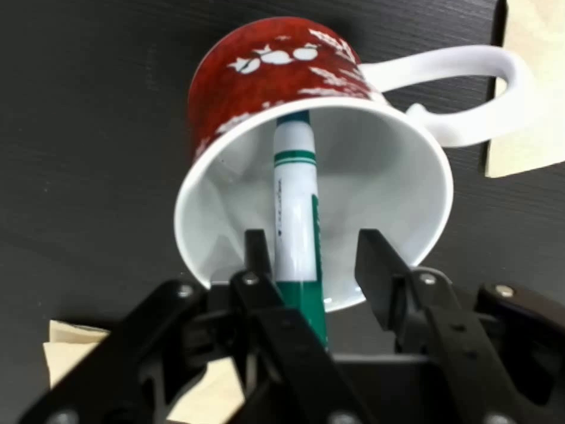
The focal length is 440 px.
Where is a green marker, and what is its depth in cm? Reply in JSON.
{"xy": [294, 220], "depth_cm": 16.9}
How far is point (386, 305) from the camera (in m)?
0.138
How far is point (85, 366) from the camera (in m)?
0.091
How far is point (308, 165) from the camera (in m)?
0.177
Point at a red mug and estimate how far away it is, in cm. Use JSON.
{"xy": [273, 59], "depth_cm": 16.6}
